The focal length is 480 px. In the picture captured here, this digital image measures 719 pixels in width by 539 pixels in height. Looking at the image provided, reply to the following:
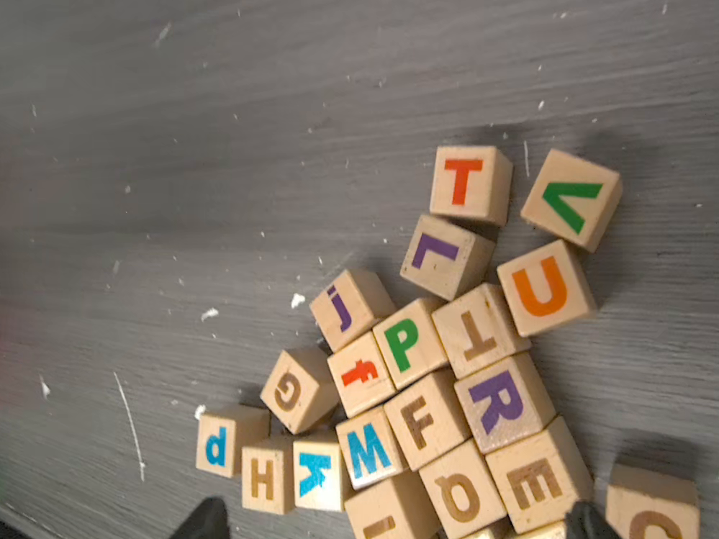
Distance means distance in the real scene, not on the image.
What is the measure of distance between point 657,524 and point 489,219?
0.125 meters

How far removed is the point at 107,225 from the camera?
435 millimetres

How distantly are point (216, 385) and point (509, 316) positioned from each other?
0.220m

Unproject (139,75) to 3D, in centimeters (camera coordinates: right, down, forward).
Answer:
(-17.7, -15.1, 42.0)

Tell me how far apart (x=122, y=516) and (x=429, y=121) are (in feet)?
1.162

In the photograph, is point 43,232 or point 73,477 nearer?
point 73,477

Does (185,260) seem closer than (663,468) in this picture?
No

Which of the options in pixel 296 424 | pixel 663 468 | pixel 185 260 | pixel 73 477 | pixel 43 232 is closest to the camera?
pixel 663 468

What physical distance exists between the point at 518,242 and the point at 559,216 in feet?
0.130

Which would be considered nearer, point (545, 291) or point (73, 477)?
point (545, 291)

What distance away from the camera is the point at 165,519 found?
14.47 inches

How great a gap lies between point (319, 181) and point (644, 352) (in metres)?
0.199

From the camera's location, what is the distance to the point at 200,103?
14.67 inches

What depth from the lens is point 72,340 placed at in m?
0.455

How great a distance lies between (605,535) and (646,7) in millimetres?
208

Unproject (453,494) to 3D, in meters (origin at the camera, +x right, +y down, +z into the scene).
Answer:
(0.042, 0.089, 0.208)

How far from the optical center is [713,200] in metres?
0.177

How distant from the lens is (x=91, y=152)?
458 millimetres

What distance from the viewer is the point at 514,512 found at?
0.190 m

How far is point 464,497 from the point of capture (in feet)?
0.671

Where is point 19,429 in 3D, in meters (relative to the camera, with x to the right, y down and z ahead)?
(-0.307, 0.136, 0.498)

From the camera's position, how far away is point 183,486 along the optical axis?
0.358m

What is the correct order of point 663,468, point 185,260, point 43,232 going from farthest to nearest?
point 43,232 > point 185,260 > point 663,468
